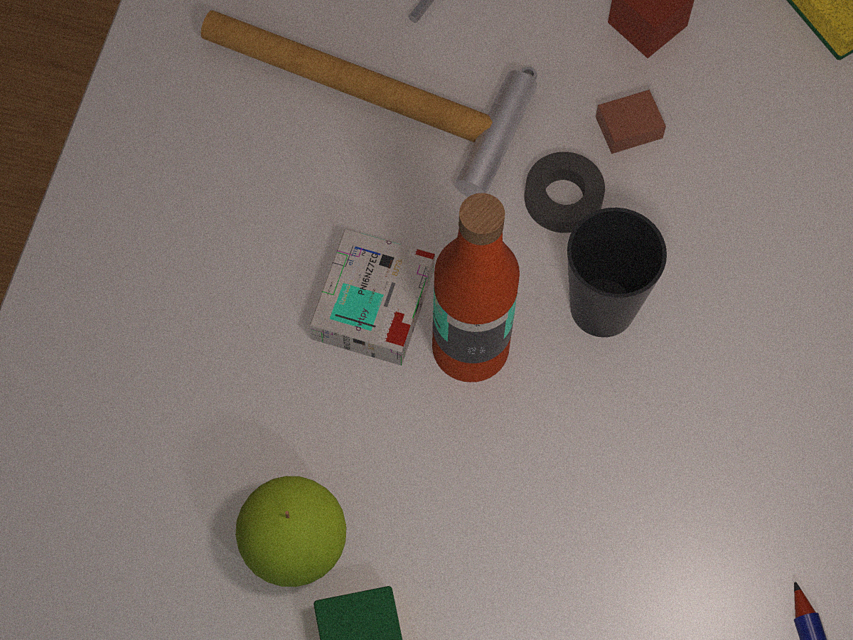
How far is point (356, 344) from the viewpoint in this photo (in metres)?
1.33

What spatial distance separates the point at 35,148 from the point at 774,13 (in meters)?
1.27

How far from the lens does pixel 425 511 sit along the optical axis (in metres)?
1.29

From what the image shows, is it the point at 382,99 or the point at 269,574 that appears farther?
the point at 382,99

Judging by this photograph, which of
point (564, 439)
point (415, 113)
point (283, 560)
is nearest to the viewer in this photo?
point (283, 560)

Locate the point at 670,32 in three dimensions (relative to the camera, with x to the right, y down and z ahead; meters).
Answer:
(0.203, -0.239, 1.442)

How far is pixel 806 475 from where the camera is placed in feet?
4.29

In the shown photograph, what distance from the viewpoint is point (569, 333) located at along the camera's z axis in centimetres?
135.2

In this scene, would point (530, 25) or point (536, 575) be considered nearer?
point (536, 575)

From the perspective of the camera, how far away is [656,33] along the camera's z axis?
4.650 feet

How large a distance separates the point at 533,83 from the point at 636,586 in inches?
16.48

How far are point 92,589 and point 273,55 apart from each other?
45.7cm

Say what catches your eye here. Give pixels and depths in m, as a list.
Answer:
- cup [613, 267]: 1.348 m
- bottle [475, 294]: 1.195 m

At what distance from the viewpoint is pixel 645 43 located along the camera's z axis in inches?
56.48

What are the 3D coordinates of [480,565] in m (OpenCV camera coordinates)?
(0.040, 0.181, 1.279)

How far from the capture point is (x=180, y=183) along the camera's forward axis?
4.594ft

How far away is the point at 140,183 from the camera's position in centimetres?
140.0

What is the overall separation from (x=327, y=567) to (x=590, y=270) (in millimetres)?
314
